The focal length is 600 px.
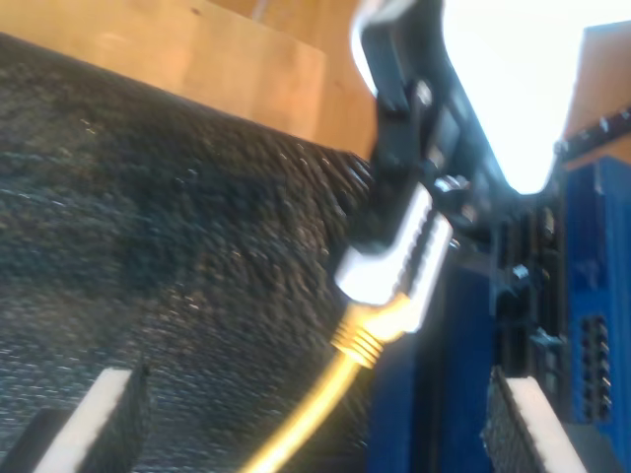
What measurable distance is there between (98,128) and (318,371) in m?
0.31

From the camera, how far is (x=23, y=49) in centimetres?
52.8

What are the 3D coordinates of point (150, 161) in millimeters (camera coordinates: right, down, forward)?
(-160, -68, 559)

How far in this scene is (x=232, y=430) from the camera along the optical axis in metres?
0.54

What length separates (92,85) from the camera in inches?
21.68

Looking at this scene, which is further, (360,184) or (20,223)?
(360,184)

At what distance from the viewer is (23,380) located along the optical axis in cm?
47.6

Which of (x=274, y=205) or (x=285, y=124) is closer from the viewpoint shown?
(x=274, y=205)

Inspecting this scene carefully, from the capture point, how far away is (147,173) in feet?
1.82

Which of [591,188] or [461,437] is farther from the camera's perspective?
[461,437]

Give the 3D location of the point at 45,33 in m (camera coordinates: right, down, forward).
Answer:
(-0.295, -0.215, 0.645)

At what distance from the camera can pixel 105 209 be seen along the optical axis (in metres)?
0.53

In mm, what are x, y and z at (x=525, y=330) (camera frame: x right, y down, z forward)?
(182, 87, 545)

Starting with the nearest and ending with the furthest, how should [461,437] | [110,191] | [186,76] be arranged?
[110,191]
[461,437]
[186,76]

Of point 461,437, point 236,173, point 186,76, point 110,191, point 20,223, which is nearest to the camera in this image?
point 20,223

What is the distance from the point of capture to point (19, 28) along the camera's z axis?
63.3 cm

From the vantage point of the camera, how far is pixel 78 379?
1.623 ft

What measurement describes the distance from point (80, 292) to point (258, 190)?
0.19 meters

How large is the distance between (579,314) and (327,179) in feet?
0.92

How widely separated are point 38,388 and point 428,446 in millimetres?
391

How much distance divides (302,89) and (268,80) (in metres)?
0.05

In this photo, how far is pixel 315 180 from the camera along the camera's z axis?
0.64 metres

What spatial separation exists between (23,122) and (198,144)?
0.15 m
